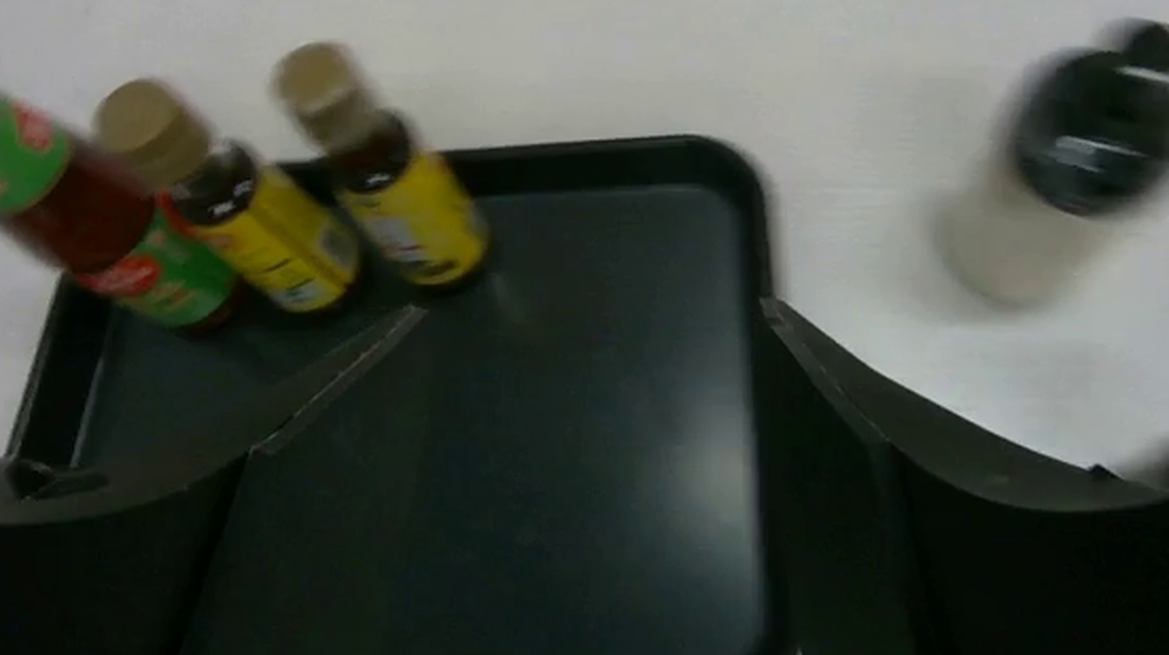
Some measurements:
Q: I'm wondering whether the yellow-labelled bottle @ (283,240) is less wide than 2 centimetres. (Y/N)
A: N.
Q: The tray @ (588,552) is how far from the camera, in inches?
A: 13.2 inches.
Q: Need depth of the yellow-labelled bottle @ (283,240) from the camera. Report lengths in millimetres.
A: 325 millimetres.
